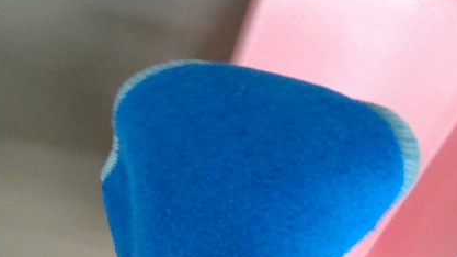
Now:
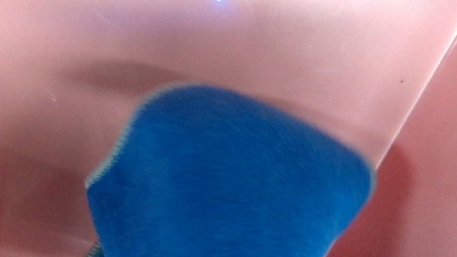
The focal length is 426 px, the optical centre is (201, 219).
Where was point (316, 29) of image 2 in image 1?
[411, 93]
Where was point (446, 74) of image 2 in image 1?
out of view
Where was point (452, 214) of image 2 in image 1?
out of view
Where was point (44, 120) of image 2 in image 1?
hidden
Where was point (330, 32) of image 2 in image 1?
[418, 94]
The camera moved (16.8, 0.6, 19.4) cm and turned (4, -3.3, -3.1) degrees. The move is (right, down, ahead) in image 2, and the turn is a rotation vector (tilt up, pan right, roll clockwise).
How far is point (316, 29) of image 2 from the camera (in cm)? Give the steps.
Match in image 1: (411, 93)
Lens distortion: small
Without the rotation = (411, 93) rotated by (-4, 3.3, 3.1) degrees = (444, 134)
Parallax in x = 444 - 316 = 128 px
Pixels from centre = 444 - 201 = 243 px
Depth = (focal length * move right - pixels from centre * move ahead) / parallax = (426 * 16.8 - 243 * 19.4) / 128 = (7156.8 - 4714.2) / 128 = 2442.6 / 128 = 19.1 cm
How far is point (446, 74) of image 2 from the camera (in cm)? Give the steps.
Match in image 1: out of view, so can't triangulate
Estimated depth ≈ 18.3 cm
